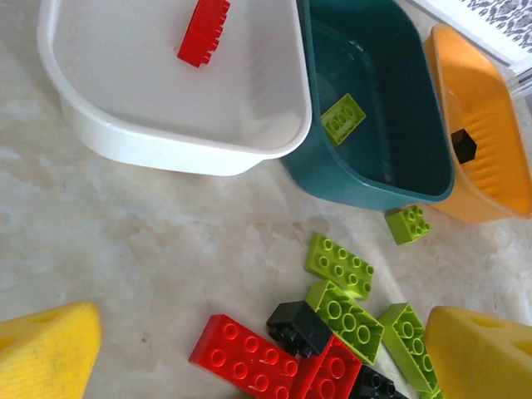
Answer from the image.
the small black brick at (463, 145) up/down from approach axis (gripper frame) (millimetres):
down by 45
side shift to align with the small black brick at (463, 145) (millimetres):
right by 256
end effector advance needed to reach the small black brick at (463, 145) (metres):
0.337
